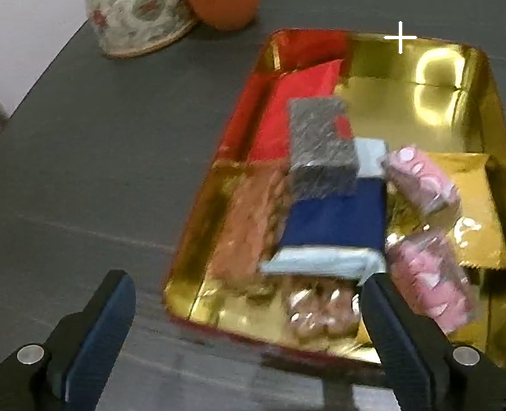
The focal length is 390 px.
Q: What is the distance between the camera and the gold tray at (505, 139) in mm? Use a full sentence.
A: Judging by eye, the gold tray at (505, 139) is 197 millimeters from the camera.
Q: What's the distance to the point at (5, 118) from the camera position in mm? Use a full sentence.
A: Judging by eye, the point at (5, 118) is 872 millimeters from the camera.
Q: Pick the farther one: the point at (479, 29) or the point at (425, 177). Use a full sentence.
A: Seen from the camera, of the point at (479, 29) and the point at (425, 177) the further one is the point at (479, 29).
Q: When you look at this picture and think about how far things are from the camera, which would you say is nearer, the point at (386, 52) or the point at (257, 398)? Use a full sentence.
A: Looking at the point at (386, 52) and the point at (257, 398), what sits nearer the lens is the point at (257, 398).
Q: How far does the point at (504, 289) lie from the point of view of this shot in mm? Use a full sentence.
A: Looking through the camera, the point at (504, 289) is about 174 millimeters away.
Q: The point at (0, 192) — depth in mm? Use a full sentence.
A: The point at (0, 192) lies at roughly 317 millimeters from the camera.
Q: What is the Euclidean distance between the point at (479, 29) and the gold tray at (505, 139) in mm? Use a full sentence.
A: The Euclidean distance from the point at (479, 29) to the gold tray at (505, 139) measures 217 millimeters.
